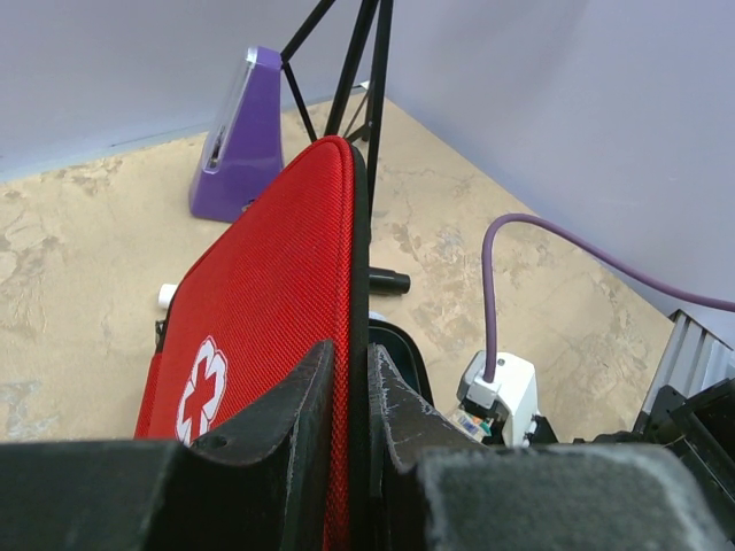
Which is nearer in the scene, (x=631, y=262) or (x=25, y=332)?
(x=25, y=332)

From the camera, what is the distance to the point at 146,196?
0.544 metres

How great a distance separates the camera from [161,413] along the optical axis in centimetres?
24.4

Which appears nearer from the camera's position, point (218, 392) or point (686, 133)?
point (218, 392)

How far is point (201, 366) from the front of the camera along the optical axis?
8.74 inches

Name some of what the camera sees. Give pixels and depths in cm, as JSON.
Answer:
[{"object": "white cross emblem", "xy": [203, 389], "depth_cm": 20.8}, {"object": "medicine kit", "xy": [265, 288], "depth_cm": 20.4}]

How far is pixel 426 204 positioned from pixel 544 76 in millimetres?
286

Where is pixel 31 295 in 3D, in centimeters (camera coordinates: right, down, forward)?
(-32.8, 1.6, 42.2)

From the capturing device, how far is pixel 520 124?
77.9 cm

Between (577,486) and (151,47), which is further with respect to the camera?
(151,47)

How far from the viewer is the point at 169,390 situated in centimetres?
24.5

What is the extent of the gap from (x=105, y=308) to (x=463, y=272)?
44.5 cm

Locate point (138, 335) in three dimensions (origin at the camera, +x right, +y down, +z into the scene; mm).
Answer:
(-229, 55, 431)

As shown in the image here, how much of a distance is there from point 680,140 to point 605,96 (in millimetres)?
124

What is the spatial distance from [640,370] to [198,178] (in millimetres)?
648

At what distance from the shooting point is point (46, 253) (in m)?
0.455

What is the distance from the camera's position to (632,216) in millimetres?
728

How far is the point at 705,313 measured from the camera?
728 millimetres
